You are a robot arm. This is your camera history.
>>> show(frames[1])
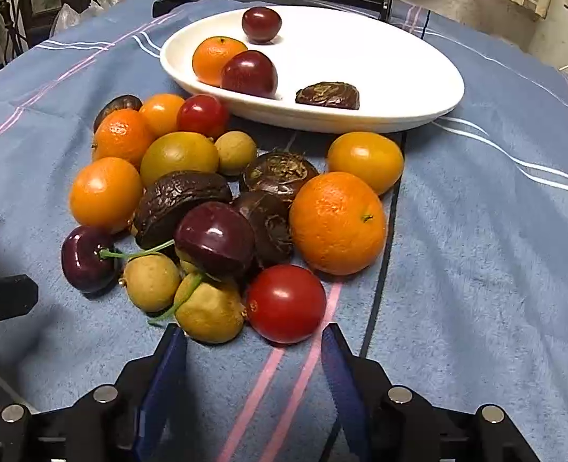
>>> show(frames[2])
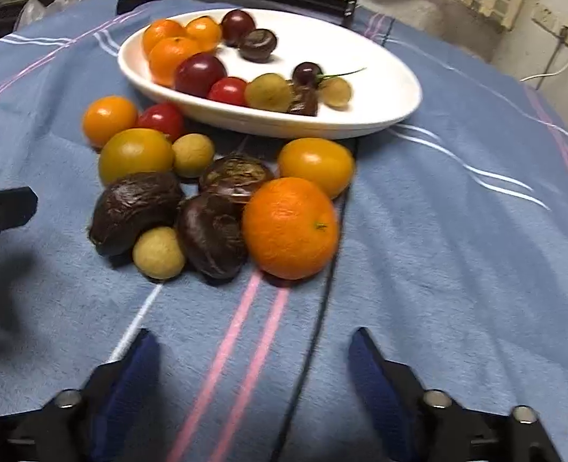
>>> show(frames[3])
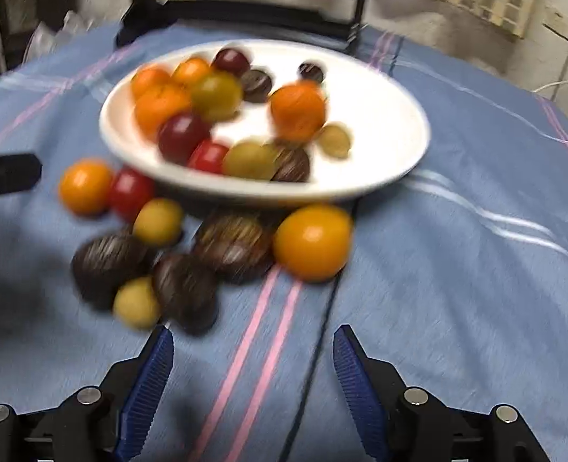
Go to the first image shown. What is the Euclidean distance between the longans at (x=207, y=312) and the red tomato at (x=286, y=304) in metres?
0.028 m
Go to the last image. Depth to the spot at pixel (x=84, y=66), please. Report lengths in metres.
0.343 m
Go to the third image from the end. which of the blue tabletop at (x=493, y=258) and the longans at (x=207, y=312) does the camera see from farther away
the blue tabletop
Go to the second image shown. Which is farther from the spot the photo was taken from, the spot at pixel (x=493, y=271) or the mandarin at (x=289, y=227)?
the spot at pixel (x=493, y=271)
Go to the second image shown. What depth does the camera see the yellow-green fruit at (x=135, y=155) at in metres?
0.142 m
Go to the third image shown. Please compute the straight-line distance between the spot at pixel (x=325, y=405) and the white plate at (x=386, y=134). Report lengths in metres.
0.207 m
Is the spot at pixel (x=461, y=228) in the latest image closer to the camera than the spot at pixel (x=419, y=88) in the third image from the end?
yes
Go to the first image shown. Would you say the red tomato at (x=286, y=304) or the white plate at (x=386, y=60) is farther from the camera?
the white plate
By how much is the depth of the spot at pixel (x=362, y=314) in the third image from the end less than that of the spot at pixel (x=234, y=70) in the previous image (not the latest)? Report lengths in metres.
0.128 m
